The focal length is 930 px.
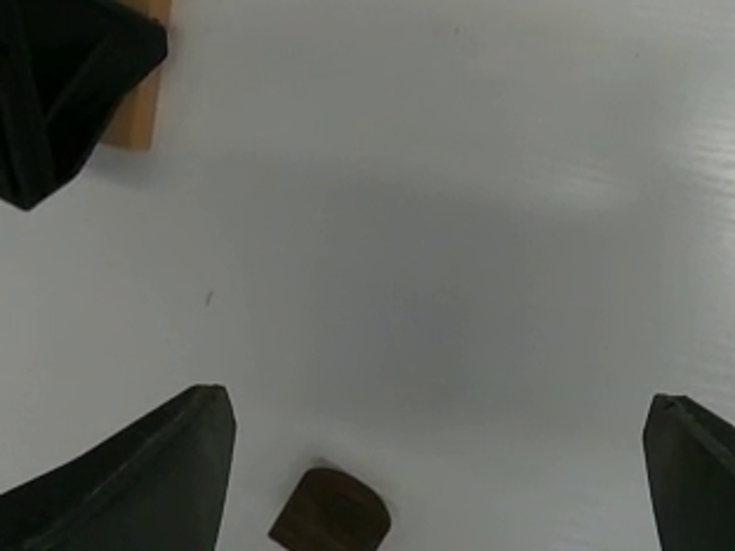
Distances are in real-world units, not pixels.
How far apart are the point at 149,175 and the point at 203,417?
0.224 meters

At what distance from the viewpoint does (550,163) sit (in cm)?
30.3

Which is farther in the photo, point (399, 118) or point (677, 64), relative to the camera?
point (399, 118)

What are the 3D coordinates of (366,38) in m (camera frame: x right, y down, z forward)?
(0.000, -0.080, 0.315)

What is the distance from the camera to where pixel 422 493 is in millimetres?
329

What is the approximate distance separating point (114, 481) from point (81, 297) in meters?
0.267

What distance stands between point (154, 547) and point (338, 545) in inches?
8.65

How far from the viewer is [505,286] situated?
1.023 ft

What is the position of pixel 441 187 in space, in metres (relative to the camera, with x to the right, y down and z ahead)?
(0.026, -0.030, 0.314)

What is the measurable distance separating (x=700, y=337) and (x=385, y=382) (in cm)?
10.9

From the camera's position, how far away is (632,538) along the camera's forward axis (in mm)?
310

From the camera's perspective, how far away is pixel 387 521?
1.063 ft

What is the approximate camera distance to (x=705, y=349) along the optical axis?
0.968 ft

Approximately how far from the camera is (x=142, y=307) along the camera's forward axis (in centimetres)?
35.1

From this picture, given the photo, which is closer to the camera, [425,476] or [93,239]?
[425,476]

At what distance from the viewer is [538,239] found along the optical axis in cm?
30.7

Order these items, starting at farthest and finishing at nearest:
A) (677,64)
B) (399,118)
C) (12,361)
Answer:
(12,361)
(399,118)
(677,64)

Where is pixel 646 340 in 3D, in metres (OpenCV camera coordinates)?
(0.092, 0.021, 0.300)

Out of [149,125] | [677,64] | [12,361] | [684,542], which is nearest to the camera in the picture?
[684,542]

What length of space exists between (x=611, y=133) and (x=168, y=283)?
167 millimetres

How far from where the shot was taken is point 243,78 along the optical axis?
329 millimetres

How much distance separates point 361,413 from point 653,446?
199mm

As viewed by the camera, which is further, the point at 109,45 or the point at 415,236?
the point at 415,236
